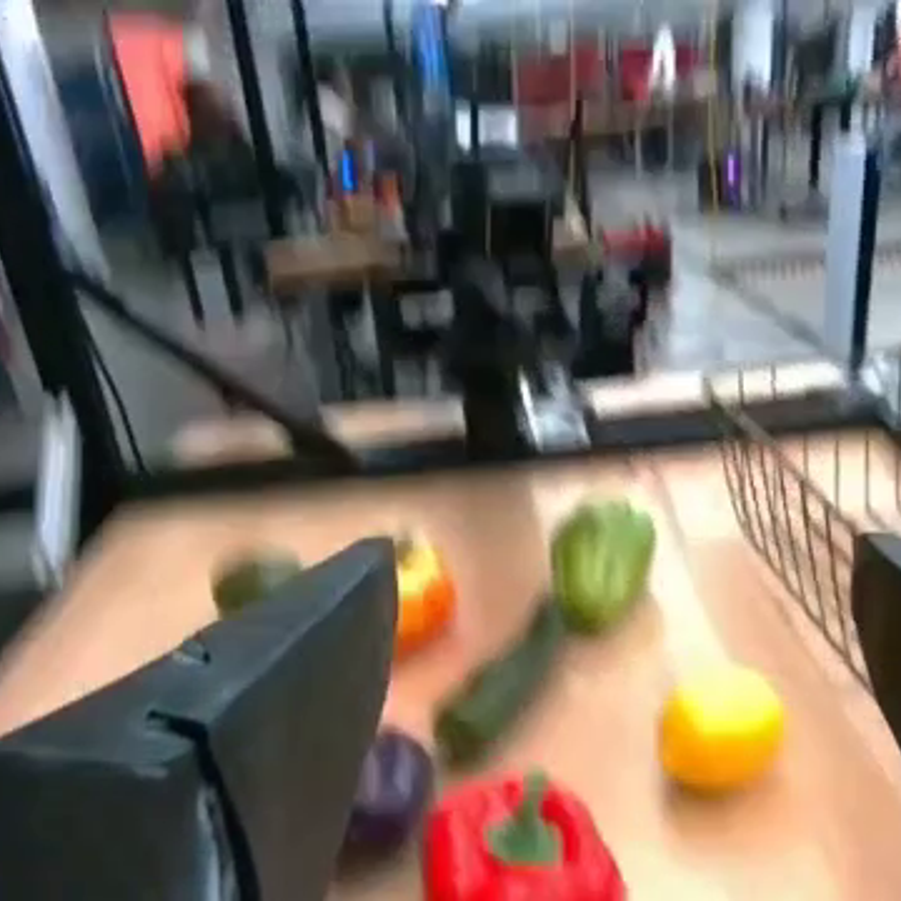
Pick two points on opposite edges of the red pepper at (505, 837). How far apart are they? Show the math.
Actual span ≈ 6.5 cm
Edges: (424, 837), (599, 837)
Span in the image = 599 - 424 = 175 px
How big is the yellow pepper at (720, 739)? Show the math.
Actual span ≈ 5.8 cm
Edges: (720, 666), (720, 789)
Span in the image = 789 - 666 = 123 px
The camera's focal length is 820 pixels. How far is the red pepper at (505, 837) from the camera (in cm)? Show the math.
Distance from the camera = focal length × actual span / span in the image = 820 × 6.5 / 175 = 30.5 cm
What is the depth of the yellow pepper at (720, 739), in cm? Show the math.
Distance from the camera = focal length × actual span / span in the image = 820 × 5.8 / 123 = 38.7 cm
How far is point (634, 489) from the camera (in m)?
0.706
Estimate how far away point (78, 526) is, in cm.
70.4
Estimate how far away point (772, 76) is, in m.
4.534
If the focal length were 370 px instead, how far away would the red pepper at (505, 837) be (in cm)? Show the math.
Distance from the camera = focal length × actual span / span in the image = 370 × 6.5 / 175 = 13.7 cm
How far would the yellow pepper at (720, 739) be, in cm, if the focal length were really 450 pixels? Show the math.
Distance from the camera = focal length × actual span / span in the image = 450 × 5.8 / 123 = 21.2 cm
